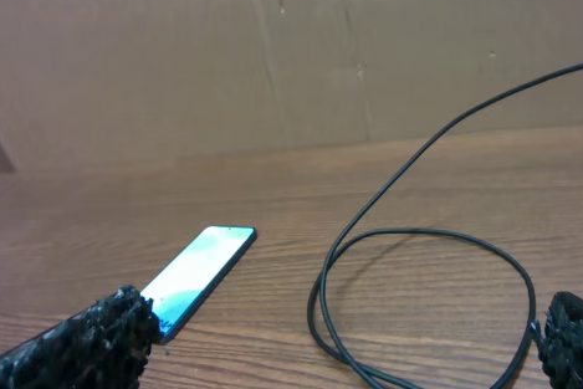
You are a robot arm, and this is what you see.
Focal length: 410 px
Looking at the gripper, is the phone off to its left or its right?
left
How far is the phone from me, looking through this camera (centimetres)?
39.3
